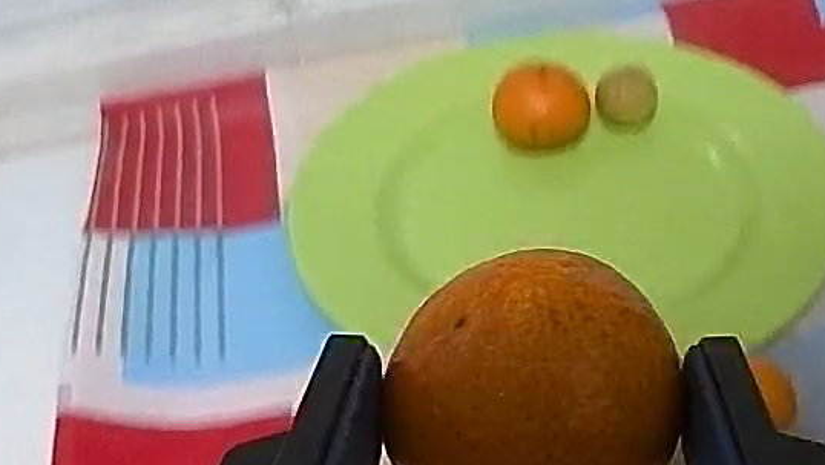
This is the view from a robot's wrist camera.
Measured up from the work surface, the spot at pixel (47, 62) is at 4.3 cm.
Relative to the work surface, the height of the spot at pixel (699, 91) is 1.5 cm.
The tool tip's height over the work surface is 14.1 cm.
